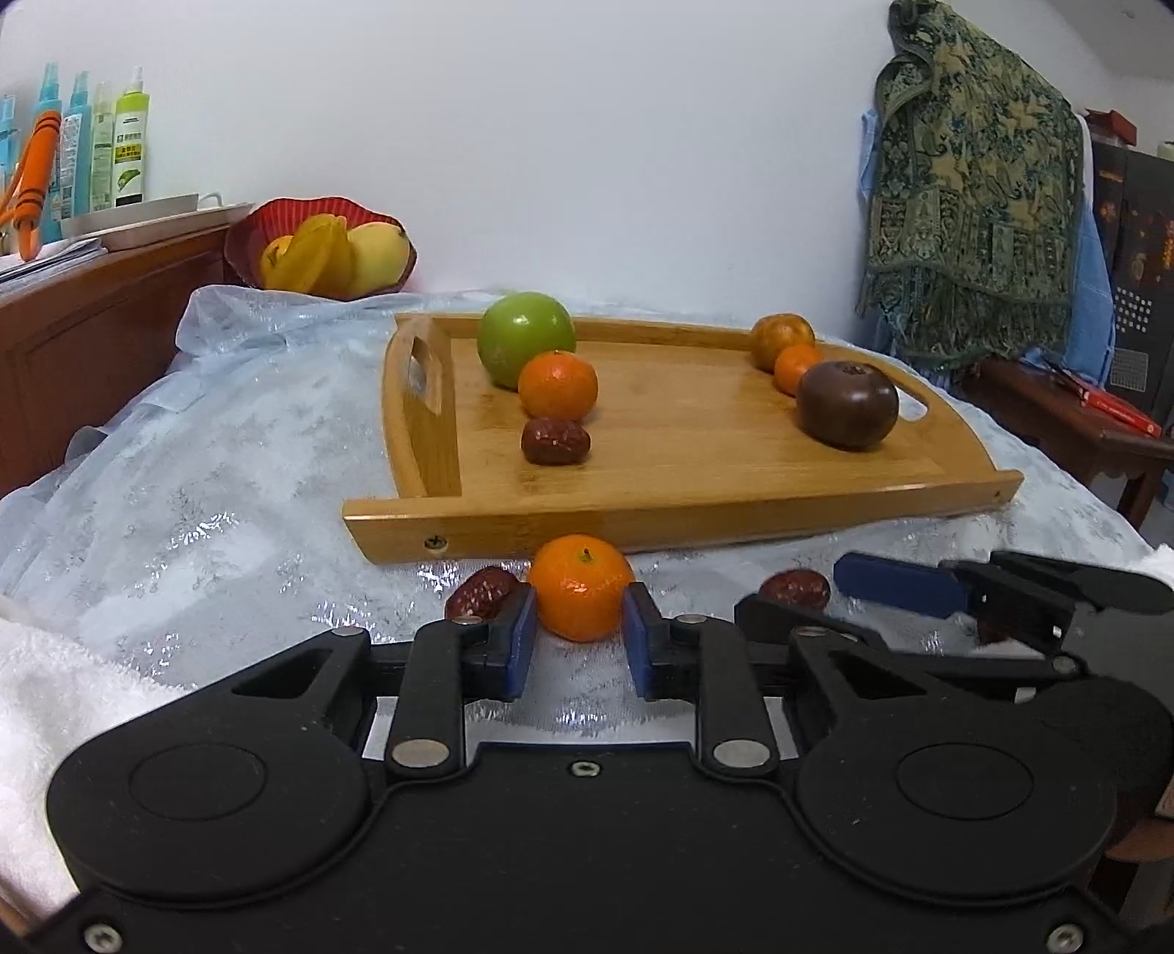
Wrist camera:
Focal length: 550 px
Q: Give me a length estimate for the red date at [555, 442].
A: 3.1 centimeters
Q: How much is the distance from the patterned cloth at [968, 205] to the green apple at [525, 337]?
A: 81.6 centimeters
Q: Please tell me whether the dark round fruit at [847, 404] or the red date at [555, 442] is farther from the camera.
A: the dark round fruit
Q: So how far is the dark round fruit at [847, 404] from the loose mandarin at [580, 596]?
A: 21.4 centimeters
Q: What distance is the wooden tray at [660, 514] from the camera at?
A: 20.1 centimeters
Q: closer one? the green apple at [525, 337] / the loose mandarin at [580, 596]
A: the loose mandarin
